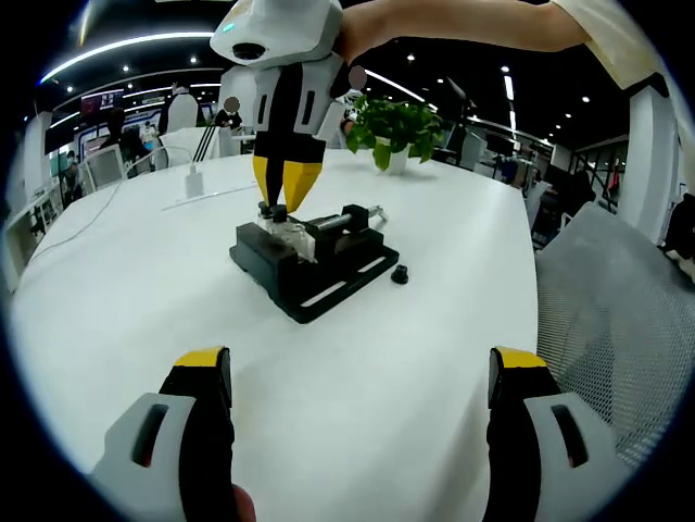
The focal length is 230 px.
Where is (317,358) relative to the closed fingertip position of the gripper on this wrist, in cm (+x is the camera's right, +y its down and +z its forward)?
(-3.0, 1.3, 2.8)

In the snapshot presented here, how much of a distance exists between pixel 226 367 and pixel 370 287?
0.505 feet

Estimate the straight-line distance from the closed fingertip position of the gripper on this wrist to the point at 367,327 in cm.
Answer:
5.9

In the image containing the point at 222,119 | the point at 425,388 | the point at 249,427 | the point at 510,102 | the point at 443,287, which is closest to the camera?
the point at 249,427

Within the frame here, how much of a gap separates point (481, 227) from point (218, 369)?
485 mm

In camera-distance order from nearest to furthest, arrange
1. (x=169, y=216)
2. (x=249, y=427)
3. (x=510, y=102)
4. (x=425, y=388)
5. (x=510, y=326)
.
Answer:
(x=249, y=427) → (x=425, y=388) → (x=510, y=326) → (x=169, y=216) → (x=510, y=102)

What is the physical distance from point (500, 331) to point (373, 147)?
69.8 centimetres

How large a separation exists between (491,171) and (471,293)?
15.139 feet

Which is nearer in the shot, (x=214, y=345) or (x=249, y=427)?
(x=249, y=427)

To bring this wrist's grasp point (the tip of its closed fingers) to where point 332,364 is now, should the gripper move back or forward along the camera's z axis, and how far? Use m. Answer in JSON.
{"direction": "forward", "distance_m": 0.025}

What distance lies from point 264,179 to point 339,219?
0.334 ft

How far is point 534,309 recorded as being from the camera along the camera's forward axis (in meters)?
0.210

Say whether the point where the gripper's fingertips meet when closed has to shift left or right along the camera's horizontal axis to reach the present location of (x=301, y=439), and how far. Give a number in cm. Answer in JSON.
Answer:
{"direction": "left", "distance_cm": 3.3}

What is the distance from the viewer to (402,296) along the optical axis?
213 millimetres

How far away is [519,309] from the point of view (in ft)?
0.687

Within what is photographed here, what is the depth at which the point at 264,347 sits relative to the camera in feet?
0.469

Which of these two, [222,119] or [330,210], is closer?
[330,210]

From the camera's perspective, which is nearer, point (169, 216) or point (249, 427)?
point (249, 427)

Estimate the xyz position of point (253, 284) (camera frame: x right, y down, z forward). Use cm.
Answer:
(-9.6, 2.9, 19.9)

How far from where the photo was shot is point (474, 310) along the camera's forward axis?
204 mm

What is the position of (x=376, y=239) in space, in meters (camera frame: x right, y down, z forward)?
(0.023, -0.015, 0.262)

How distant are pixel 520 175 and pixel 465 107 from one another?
297.8 cm

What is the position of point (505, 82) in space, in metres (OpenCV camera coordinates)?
(3.033, -3.464, 2.929)

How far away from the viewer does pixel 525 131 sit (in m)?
3.714

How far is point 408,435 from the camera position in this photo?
10.0cm

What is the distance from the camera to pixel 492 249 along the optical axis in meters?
0.339

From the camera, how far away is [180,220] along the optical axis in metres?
0.294
